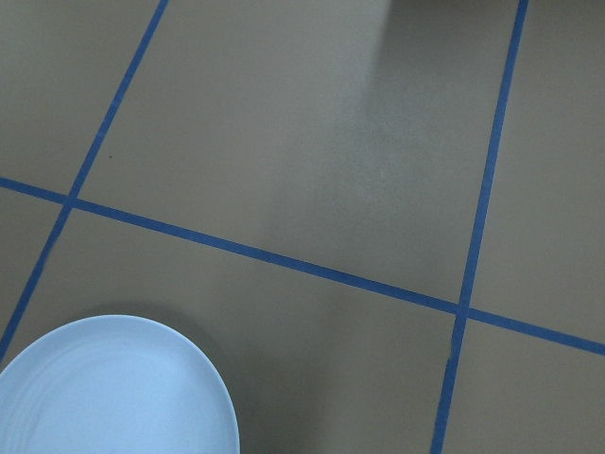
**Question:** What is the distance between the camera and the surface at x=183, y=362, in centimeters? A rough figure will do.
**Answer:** Depth: 39 cm.

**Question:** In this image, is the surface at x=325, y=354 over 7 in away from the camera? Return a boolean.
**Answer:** True

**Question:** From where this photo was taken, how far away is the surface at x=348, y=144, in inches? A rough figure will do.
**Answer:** Close to 18 in.

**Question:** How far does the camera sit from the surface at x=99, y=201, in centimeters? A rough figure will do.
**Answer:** The depth is 45 cm.

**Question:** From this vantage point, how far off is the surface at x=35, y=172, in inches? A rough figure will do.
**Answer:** 18 in or so.

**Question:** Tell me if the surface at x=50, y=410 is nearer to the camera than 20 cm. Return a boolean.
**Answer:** False

